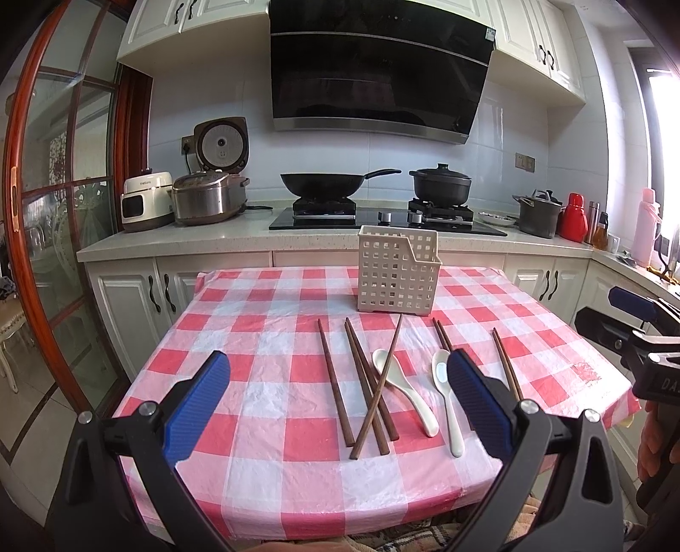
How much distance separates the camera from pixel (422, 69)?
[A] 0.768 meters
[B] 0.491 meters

[A]

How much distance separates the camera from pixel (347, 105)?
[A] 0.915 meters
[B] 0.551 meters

[A]

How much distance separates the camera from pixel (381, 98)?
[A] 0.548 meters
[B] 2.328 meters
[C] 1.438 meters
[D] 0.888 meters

[D]

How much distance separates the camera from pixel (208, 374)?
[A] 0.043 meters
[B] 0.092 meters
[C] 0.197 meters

[B]

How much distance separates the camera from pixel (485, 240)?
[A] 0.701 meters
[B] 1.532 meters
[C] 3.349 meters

[A]

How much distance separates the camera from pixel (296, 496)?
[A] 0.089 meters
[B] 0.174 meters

[B]

